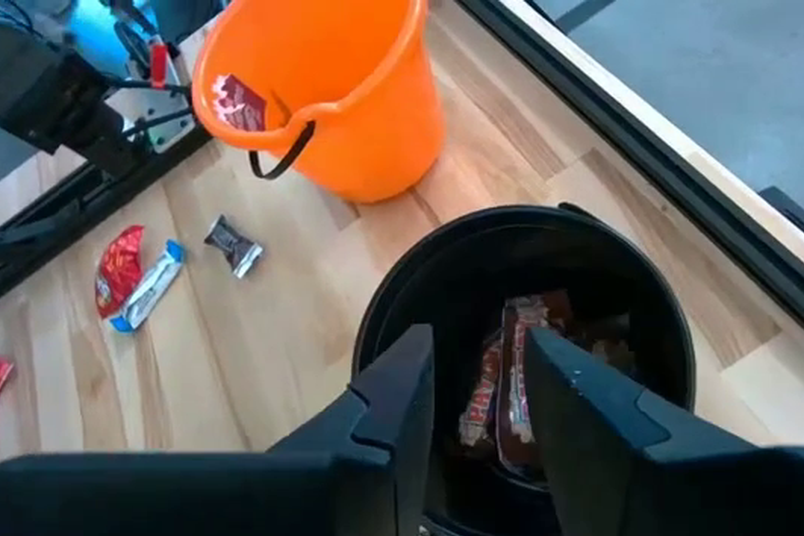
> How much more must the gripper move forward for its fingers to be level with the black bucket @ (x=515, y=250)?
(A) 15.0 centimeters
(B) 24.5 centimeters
(A) 15.0 centimeters
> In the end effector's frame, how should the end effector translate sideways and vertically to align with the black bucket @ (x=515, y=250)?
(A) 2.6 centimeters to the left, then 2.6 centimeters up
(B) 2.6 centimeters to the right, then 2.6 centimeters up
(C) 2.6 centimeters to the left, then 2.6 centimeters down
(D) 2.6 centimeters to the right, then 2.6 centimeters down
(D) 2.6 centimeters to the right, then 2.6 centimeters down
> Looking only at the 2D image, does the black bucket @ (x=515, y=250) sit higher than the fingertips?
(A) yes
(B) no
(A) yes
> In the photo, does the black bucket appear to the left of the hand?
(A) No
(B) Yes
(A) No
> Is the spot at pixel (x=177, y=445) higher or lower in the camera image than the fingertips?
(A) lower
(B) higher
(A) lower
